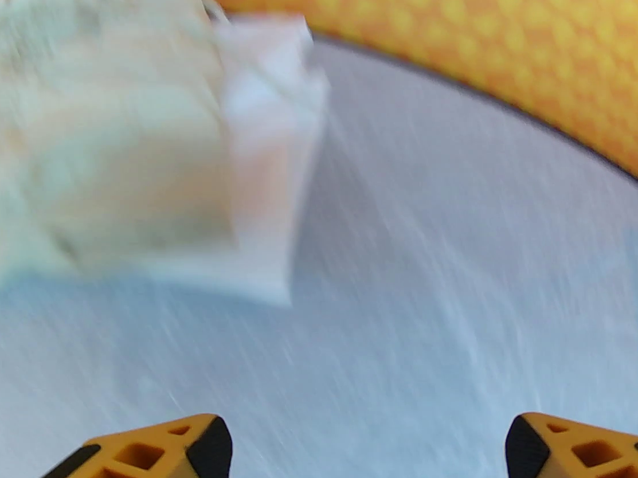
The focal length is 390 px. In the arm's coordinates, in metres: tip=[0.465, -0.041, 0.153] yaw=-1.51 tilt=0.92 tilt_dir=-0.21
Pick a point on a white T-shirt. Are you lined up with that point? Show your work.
White T-shirt: pixel (269, 163)
Where the gripper would land if it went straight down: (263, 400)
Gap right in the picture ~ -0.006 m
Gap up in the picture ~ 0.163 m
Picture right, in the arm's axes = (cos(yaw), sin(yaw)) = (cos(-1.51), sin(-1.51)) = (0.061, -0.998)
Picture up, in the arm's axes = (-sin(yaw), cos(yaw)) = (0.998, 0.061)
Move = gap right * picture right + gap up * picture up = -0.006 * (0.061, -0.998) + 0.163 * (0.998, 0.061) = (0.162, 0.016) m
Goal = tip + move = (0.465, -0.041) + (0.162, 0.016) = (0.627, -0.025) m
Length of the move = sqrt(0.162**2 + 0.016**2) = 0.163 m
Lined up (within 0.02 m)? 0.163 >= 0.02, so no
